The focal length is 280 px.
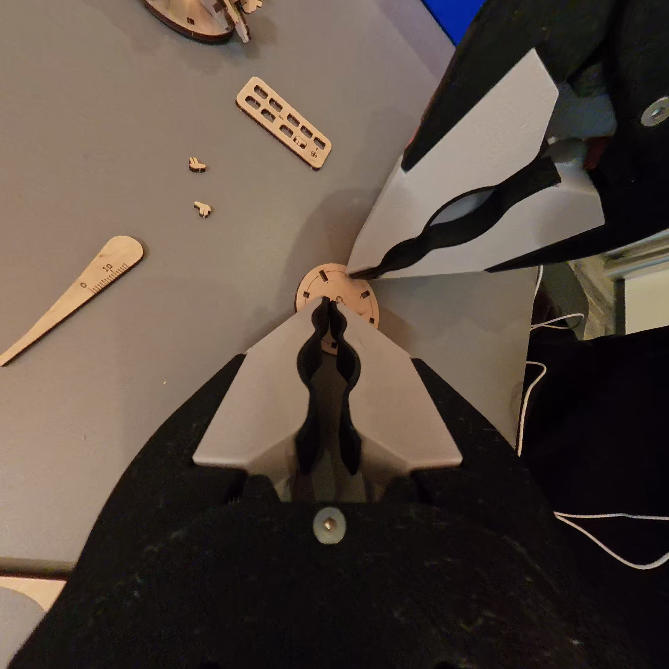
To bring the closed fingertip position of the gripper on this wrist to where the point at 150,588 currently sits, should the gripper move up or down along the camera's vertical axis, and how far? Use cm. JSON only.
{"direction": "down", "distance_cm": 5.3}

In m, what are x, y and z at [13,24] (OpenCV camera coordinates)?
(-0.124, -0.120, 0.108)

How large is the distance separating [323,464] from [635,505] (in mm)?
209

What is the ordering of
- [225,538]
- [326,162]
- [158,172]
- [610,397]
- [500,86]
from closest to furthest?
[225,538]
[500,86]
[158,172]
[326,162]
[610,397]

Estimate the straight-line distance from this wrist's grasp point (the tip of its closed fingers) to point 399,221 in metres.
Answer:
0.057

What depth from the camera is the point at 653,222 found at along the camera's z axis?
0.305 feet

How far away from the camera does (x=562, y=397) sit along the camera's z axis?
0.232 m

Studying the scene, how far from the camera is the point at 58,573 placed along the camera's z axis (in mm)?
90

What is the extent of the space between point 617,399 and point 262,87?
12.48 inches

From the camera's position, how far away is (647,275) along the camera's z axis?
237.5cm

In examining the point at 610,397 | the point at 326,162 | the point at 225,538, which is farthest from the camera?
the point at 610,397

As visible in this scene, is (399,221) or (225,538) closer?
(225,538)

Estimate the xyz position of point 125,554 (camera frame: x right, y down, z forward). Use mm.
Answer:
(-37, 39, 49)

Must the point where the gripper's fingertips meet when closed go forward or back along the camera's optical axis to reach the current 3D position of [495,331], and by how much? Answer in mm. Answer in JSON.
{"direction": "forward", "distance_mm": 78}

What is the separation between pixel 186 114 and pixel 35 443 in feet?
0.494

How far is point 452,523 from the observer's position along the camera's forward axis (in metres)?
0.051

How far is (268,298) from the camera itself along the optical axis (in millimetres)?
140

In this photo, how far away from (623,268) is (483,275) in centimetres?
325.8

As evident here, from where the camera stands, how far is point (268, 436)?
2.75 inches

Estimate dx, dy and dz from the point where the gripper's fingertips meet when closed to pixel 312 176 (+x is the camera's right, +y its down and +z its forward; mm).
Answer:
(-13, -79, 14)

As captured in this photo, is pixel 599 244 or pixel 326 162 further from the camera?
pixel 326 162

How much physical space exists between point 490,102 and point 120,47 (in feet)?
0.527

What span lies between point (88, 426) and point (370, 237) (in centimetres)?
13.1

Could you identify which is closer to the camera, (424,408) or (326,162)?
(424,408)

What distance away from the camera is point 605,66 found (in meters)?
0.068

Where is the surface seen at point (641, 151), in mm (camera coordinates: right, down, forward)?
(84, -50, 76)

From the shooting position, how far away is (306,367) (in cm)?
9.6
